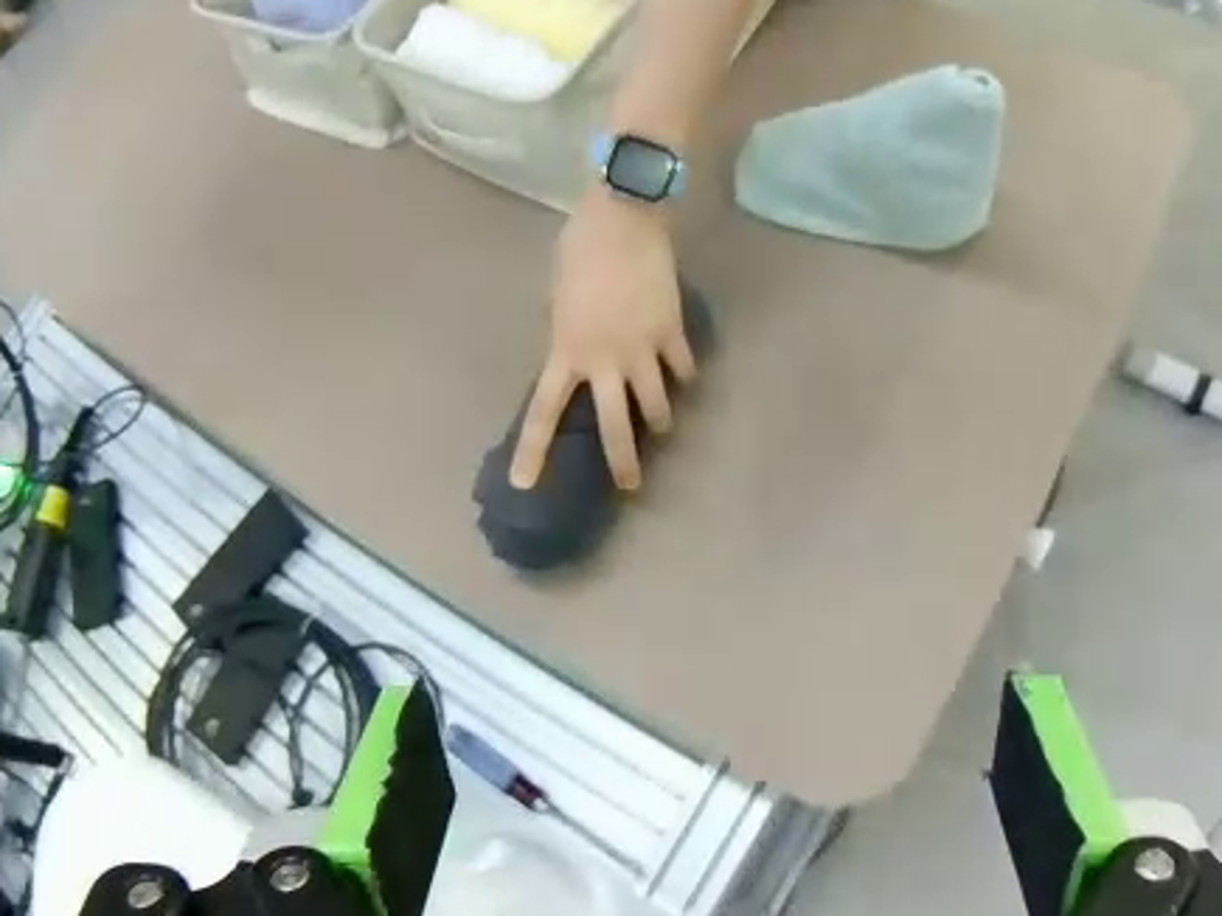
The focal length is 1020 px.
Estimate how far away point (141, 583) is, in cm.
86.9
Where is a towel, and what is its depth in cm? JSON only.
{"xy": [894, 164], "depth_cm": 60.6}
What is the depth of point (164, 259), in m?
0.835
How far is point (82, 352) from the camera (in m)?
0.987
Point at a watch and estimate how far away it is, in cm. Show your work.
Position in the image: (639, 167)
Endpoints: (599, 168), (684, 168)
Size in the image = 684 − 599 = 85 px
Actual size ≈ 5.0 cm
Distance = focal length × actual size / size in the image = 1020 × 5.0 / 85 = 60.0 cm
